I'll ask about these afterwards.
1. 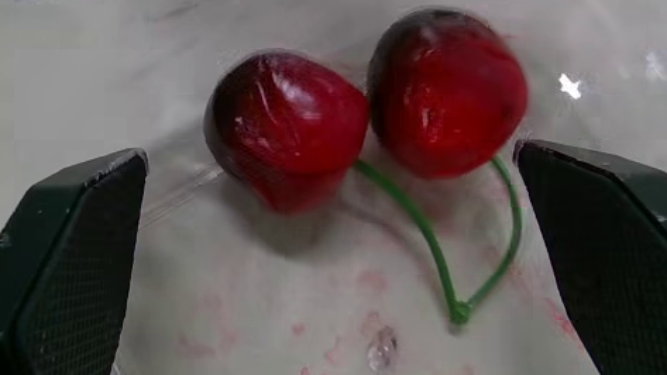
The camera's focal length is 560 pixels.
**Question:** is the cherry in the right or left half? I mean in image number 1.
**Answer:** right

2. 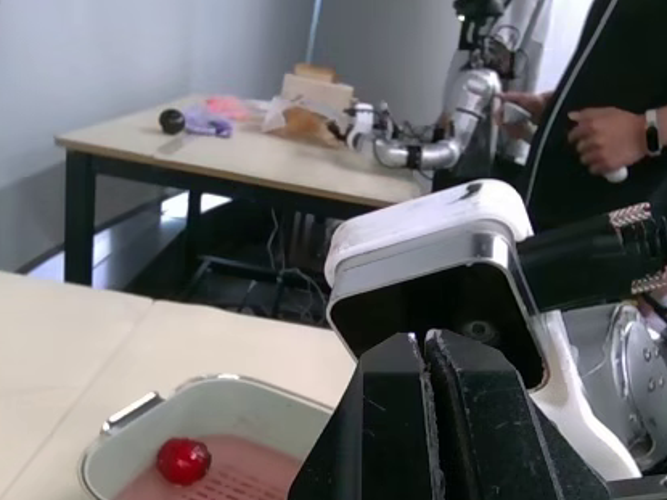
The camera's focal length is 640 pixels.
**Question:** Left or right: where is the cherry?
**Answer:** left

